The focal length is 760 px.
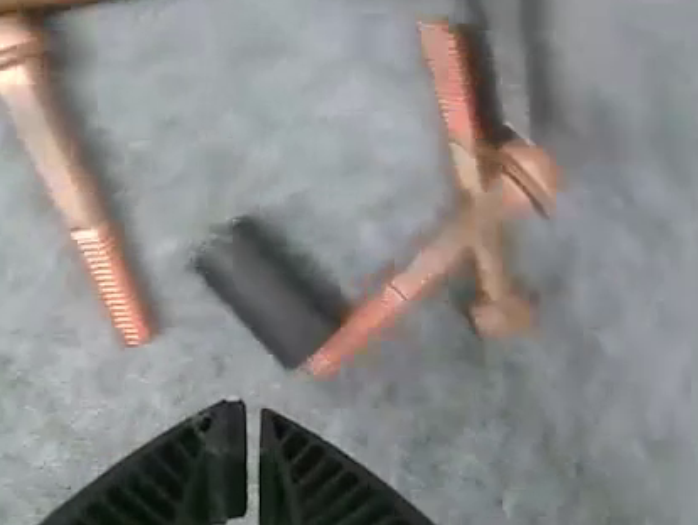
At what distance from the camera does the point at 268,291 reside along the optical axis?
0.17m

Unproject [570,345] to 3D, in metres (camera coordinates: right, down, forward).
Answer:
(0.060, 0.023, 0.211)

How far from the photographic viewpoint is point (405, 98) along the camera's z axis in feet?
0.63

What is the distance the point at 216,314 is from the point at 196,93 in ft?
0.17

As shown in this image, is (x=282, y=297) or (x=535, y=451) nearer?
(x=282, y=297)

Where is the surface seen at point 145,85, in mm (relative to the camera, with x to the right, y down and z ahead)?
(-47, -41, 177)

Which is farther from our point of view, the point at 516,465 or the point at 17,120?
the point at 516,465

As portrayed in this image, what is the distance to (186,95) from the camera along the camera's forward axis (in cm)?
17.9

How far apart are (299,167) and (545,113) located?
0.07 m

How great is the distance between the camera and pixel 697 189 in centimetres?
21.5

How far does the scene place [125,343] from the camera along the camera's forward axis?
0.18 metres

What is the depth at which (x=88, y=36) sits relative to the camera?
17.3 cm

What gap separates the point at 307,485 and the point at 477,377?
0.341ft

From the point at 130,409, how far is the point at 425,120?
4.05 inches

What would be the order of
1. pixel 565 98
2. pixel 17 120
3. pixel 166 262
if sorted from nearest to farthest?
pixel 17 120 < pixel 166 262 < pixel 565 98

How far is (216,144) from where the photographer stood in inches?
7.17

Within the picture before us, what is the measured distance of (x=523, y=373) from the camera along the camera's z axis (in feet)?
0.68

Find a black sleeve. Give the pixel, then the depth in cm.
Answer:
(272, 292), 17.4 cm
